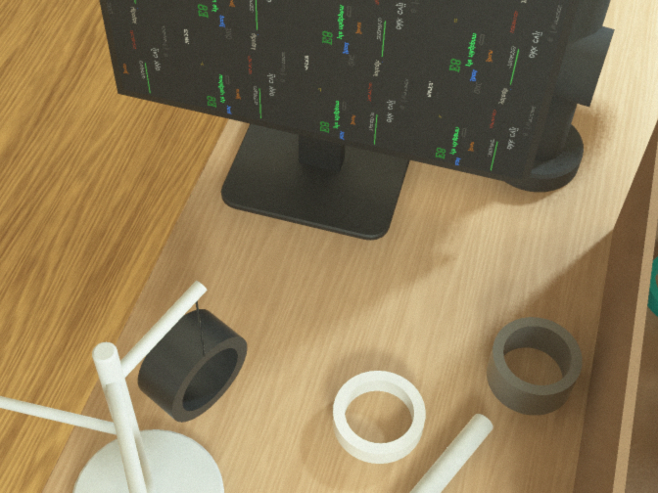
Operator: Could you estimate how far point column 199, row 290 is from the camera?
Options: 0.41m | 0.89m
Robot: 0.89m
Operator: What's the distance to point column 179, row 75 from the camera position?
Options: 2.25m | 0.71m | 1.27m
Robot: 1.27m
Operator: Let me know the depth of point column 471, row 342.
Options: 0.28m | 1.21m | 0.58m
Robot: 1.21m
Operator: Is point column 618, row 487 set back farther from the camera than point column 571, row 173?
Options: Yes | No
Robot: No
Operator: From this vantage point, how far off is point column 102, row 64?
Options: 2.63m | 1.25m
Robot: 2.63m
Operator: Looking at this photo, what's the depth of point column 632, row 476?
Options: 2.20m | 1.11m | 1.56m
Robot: 1.11m
